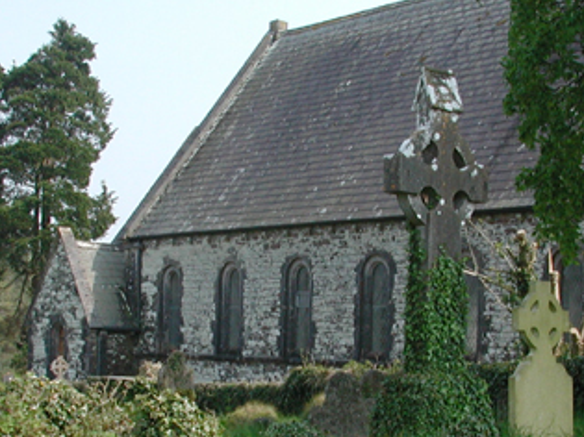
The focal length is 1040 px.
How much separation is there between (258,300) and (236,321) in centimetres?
128

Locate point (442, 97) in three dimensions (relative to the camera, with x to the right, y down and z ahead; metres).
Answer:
(1.55, -1.25, 10.79)

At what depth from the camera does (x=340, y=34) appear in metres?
28.0

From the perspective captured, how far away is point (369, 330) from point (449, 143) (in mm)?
11428

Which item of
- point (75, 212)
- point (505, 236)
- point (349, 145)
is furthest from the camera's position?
point (75, 212)

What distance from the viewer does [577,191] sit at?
12.7m

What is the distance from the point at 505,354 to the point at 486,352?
1.37 feet

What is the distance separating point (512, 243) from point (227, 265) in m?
8.57

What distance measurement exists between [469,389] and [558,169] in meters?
4.00

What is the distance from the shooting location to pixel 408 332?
1016cm

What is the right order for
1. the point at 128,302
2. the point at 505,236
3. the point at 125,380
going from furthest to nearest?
the point at 128,302 → the point at 505,236 → the point at 125,380

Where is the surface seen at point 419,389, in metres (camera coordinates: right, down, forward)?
(1.19, 1.60, 9.55)

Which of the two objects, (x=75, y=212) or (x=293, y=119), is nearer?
(x=293, y=119)

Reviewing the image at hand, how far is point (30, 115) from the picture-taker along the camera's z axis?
125 ft

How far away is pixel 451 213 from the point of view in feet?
34.5

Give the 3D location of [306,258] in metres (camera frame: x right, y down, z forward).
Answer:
(0.33, 0.89, 23.12)

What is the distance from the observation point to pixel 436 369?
32.5 feet

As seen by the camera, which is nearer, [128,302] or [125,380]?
[125,380]

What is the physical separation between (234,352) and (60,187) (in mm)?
14439

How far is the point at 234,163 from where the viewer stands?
2687cm

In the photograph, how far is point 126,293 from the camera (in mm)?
28528

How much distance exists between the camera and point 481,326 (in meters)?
19.4

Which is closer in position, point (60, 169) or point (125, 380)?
point (125, 380)
